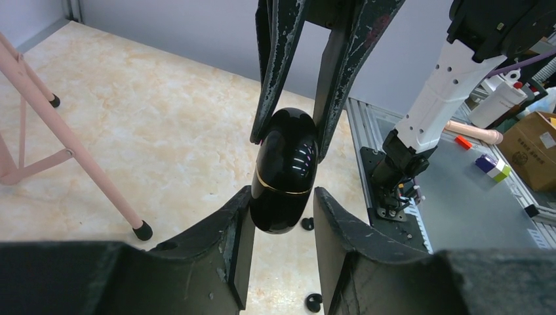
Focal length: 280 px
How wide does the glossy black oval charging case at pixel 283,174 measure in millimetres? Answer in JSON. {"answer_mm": 23}
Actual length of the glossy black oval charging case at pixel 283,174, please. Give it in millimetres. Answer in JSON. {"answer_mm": 53}
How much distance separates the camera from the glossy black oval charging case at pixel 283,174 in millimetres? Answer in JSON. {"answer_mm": 103}
